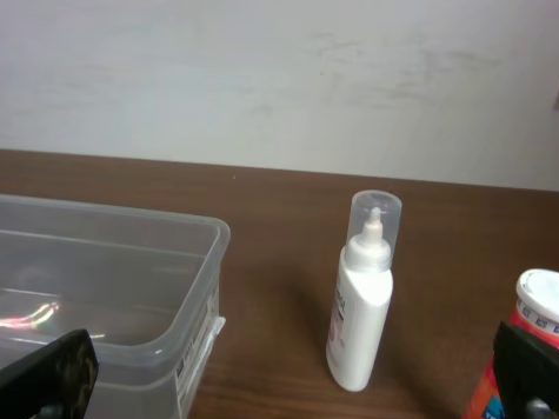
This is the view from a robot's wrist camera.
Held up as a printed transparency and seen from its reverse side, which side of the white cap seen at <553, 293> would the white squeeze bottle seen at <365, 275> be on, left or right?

right

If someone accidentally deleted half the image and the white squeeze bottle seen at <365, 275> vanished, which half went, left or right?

right

